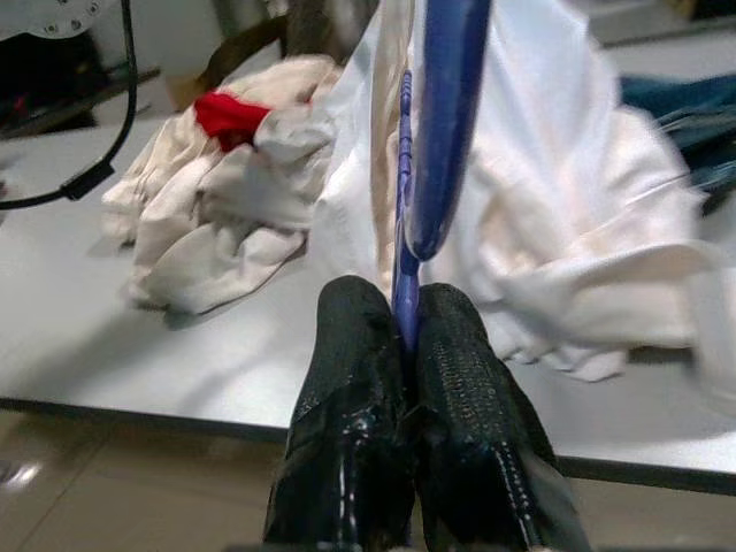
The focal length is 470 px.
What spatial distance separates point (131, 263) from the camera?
46.6cm

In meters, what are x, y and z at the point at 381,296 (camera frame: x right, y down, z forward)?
(0.002, 0.005, 0.083)

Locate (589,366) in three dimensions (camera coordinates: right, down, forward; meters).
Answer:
(0.116, 0.051, 0.242)

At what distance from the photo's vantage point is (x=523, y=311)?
0.233 meters

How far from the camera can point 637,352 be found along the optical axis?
9.91 inches

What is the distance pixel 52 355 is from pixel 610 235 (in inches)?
16.07

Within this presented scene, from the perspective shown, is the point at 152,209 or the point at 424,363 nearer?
the point at 424,363

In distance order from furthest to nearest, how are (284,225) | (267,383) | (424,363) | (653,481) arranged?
1. (284,225)
2. (267,383)
3. (653,481)
4. (424,363)

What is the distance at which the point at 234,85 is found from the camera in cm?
57.3

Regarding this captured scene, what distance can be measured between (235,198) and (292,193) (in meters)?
0.053

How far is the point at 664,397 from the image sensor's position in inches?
8.99

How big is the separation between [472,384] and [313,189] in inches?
13.09

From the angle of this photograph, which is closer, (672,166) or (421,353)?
(421,353)

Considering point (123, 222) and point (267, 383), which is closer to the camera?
point (267, 383)

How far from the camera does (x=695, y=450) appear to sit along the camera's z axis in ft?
0.681

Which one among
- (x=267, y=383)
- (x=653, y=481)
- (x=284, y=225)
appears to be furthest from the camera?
(x=284, y=225)

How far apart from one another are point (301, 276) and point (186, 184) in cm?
14.1

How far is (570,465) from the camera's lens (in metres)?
0.220

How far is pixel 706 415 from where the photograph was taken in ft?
0.713

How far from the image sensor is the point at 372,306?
7.8 centimetres

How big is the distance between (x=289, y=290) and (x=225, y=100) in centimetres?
19.3

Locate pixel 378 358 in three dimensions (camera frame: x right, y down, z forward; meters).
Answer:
(0.002, 0.013, 0.068)
